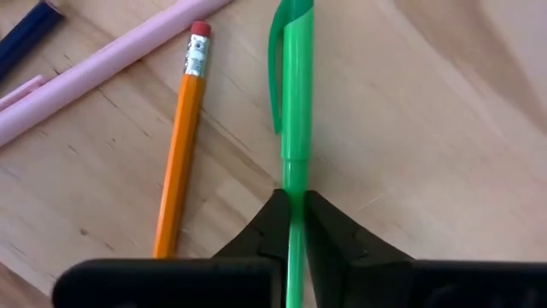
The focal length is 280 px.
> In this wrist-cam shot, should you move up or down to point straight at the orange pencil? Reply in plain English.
For the fingers to point right at the orange pencil, the wrist-cam view says move up.
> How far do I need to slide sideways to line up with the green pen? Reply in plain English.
The left/right gap between the gripper fingers and the green pen measures 0.3 cm left.
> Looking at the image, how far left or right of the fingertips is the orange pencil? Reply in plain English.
The left-right offset of the orange pencil with respect to the end effector is 4.7 cm left.
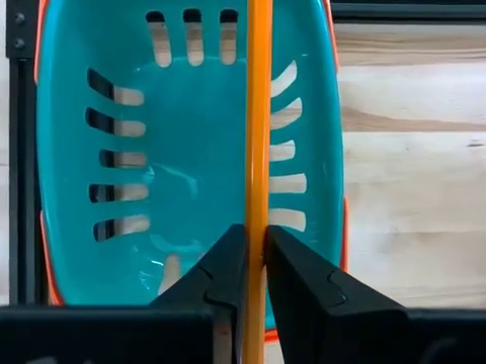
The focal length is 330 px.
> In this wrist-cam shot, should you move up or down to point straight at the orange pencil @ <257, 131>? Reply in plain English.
For the fingers to point right at the orange pencil @ <257, 131>, the wrist-cam view says move up.
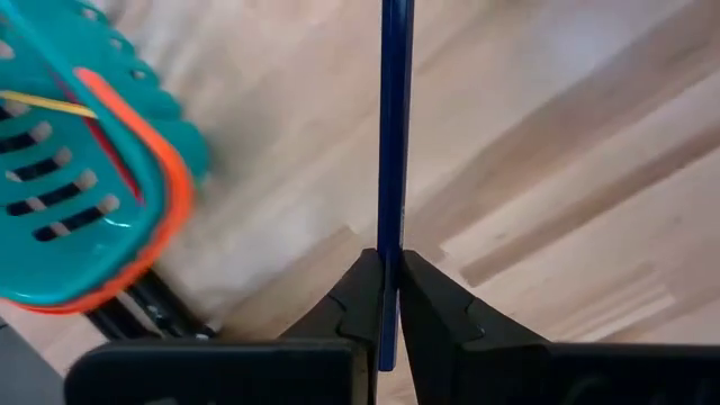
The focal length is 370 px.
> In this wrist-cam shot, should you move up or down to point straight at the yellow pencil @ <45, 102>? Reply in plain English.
For the fingers to point right at the yellow pencil @ <45, 102>, the wrist-cam view says move up.
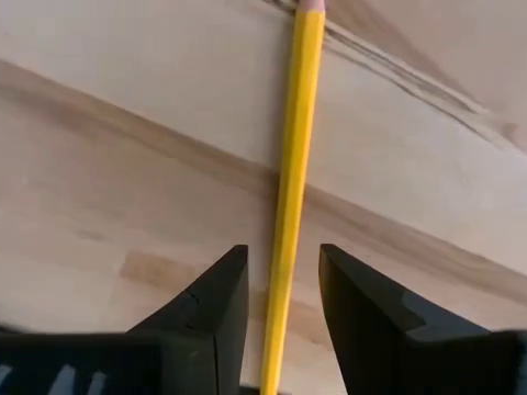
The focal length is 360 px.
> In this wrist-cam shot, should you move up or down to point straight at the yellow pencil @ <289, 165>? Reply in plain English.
For the fingers to point right at the yellow pencil @ <289, 165>, the wrist-cam view says move up.
